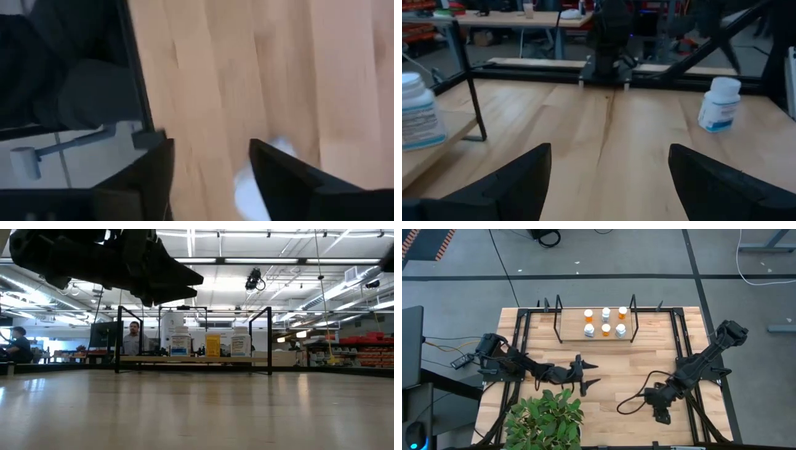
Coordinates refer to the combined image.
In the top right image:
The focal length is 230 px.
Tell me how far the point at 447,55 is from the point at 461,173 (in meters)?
3.921

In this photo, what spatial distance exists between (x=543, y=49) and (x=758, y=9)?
10.066ft

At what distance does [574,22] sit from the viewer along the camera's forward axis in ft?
6.164

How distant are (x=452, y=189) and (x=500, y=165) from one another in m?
0.062

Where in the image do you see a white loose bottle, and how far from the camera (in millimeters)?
[719,104], 367 millimeters

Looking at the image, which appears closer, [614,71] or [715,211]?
[715,211]

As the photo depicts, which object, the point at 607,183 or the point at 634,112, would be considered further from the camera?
the point at 634,112

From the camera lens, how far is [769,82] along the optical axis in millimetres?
506

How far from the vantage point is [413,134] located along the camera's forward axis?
26.2 cm

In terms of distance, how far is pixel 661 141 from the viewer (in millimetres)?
368

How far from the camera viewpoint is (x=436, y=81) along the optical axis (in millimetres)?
550

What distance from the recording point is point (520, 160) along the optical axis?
8.3 cm

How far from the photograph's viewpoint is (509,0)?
226.3 cm

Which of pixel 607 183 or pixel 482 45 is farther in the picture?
pixel 482 45

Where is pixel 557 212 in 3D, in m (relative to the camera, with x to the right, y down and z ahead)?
(-0.046, 0.112, 0.251)

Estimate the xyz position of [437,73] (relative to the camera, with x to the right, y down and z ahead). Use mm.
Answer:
(-390, -90, 552)

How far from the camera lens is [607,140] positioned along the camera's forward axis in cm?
37.1

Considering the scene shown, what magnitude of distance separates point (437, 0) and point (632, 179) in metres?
4.296
